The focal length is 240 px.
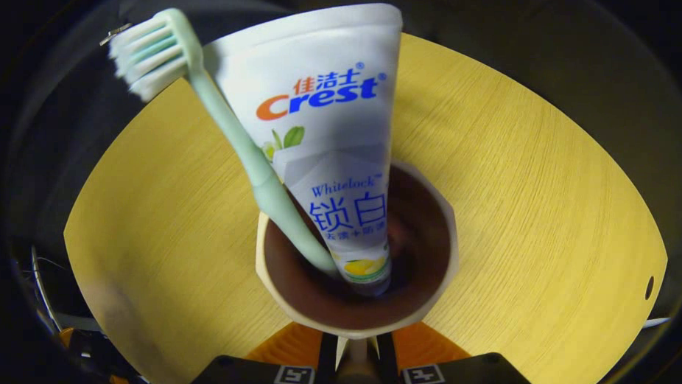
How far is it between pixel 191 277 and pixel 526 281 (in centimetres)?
30.9

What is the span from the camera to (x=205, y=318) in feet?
0.55

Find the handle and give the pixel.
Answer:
(358, 379)

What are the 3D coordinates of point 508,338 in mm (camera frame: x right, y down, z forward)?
(141, 141, 125)

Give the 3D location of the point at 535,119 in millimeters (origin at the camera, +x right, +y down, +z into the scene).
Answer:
(238, -107, 207)

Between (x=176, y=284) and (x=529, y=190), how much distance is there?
0.37 meters

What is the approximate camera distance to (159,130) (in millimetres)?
282

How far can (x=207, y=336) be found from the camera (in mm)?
158

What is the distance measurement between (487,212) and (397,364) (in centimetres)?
16.3

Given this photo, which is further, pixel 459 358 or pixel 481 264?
pixel 481 264

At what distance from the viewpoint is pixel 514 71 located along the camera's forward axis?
7.82 inches

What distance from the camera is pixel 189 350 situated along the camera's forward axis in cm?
15.1

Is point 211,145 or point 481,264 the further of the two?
point 211,145

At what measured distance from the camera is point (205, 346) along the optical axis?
0.503 feet

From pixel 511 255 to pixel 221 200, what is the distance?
0.27 meters

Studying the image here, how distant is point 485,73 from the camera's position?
242 mm

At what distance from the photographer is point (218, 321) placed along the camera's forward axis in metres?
0.16

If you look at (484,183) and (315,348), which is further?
(484,183)
